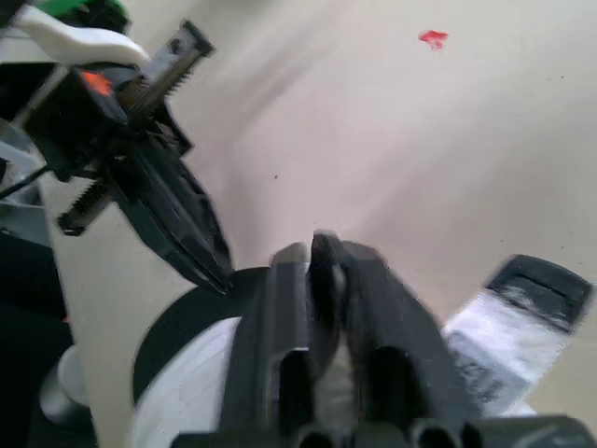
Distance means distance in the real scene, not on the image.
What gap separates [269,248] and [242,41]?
0.147 m

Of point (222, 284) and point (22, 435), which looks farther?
point (22, 435)

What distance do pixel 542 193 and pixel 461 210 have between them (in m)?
0.027

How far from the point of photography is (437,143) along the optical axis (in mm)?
147

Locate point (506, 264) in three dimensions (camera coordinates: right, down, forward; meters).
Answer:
(0.068, 0.012, 0.117)

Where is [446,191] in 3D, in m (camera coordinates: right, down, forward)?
(0.057, -0.013, 0.138)

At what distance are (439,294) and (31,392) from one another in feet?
1.456

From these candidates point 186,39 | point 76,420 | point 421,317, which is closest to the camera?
point 421,317

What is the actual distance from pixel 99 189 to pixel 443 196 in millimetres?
154

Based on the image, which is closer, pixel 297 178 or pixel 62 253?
pixel 297 178

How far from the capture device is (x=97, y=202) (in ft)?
0.572

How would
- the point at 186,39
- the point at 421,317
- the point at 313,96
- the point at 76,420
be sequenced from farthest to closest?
the point at 76,420
the point at 313,96
the point at 186,39
the point at 421,317

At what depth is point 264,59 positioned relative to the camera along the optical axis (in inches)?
8.48

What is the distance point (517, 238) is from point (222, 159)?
5.78 inches

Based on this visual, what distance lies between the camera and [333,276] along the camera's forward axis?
0.271 ft

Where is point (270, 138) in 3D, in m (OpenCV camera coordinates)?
(-0.015, -0.046, 0.190)

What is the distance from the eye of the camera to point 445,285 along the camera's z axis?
0.408 ft

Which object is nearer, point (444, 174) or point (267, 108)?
point (444, 174)

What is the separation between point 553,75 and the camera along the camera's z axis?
13.6cm

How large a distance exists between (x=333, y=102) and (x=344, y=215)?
63 millimetres

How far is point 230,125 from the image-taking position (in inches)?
8.17

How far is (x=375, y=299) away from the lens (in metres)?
0.071

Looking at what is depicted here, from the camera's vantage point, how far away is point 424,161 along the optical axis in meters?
0.146
